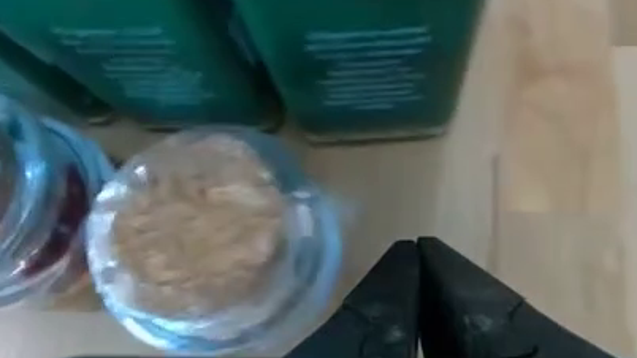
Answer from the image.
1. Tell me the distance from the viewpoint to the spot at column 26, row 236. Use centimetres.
Approximately 9.7 cm.
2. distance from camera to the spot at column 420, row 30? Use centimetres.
Approximately 8.6 cm.
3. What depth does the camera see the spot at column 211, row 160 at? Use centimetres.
Approximately 10.5 cm.
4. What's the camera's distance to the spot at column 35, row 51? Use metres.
Approximately 0.104 m.
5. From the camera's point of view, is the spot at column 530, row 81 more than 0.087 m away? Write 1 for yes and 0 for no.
1
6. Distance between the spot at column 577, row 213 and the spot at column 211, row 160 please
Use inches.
Approximately 5.1 in.
